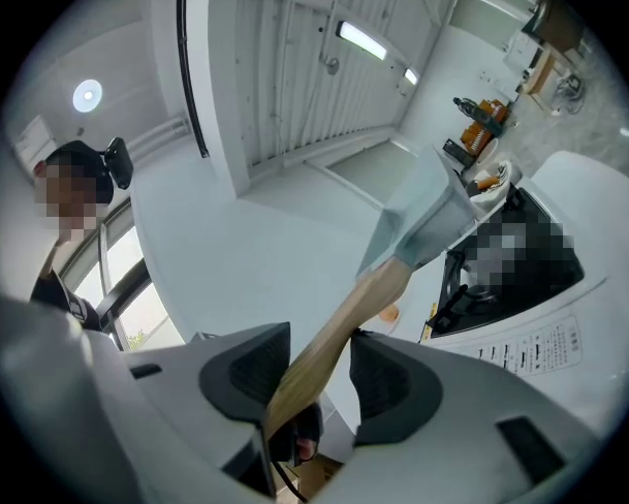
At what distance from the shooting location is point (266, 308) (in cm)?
109.2

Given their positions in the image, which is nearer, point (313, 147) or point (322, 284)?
point (322, 284)

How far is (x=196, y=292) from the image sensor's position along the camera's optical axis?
105.3 centimetres

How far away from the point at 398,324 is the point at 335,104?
3.00 meters

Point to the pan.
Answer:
[432, 221]

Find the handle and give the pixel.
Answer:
(340, 323)

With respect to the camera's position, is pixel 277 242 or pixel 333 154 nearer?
pixel 277 242

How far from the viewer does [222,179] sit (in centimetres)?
153.8

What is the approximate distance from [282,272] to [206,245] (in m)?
0.76

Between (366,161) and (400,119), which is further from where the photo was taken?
(400,119)

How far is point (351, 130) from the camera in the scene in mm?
2816

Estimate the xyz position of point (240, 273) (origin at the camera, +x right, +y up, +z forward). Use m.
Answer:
(-0.601, -0.172, 1.191)

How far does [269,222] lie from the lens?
1480 mm

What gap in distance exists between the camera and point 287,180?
185.4cm

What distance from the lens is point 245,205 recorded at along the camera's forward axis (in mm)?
1555

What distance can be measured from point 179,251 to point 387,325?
1681 millimetres

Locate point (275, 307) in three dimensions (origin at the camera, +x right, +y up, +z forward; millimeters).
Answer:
(-291, -409, 1104)

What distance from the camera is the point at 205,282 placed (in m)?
1.10

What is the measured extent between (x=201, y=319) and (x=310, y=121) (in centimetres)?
268.7
